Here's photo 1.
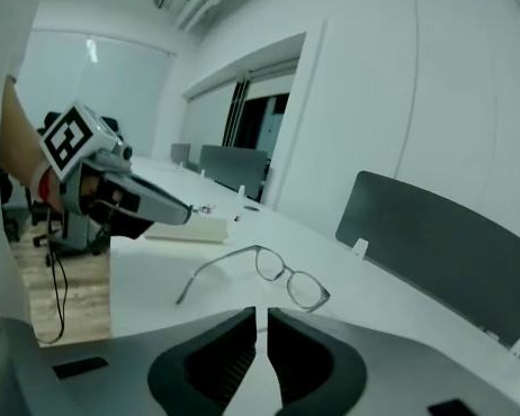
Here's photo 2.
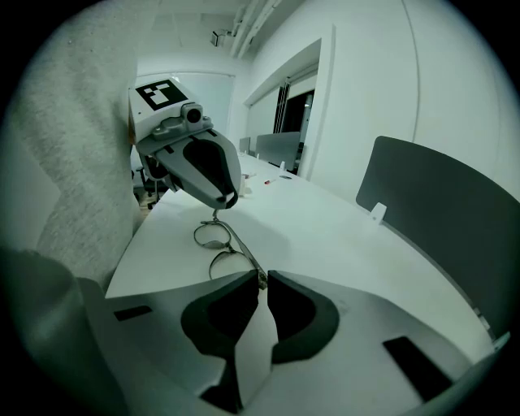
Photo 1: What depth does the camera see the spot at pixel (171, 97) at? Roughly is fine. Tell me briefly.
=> About 2154mm.
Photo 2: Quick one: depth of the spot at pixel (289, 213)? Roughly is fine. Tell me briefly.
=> Somewhere near 282mm.
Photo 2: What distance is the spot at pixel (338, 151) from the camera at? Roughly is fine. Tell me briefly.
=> 539mm or so.
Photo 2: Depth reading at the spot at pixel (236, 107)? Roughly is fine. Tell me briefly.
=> Close to 2072mm.
